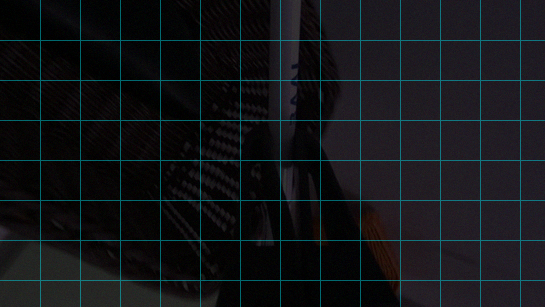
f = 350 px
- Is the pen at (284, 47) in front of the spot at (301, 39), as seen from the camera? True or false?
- True
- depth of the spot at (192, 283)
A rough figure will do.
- Approximately 21 centimetres
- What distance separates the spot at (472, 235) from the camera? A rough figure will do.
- Approximately 41 centimetres
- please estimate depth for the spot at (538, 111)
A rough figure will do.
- Approximately 23 centimetres
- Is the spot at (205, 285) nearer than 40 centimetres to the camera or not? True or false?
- True
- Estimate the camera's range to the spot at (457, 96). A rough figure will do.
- Approximately 25 centimetres
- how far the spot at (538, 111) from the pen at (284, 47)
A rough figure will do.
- Approximately 21 centimetres
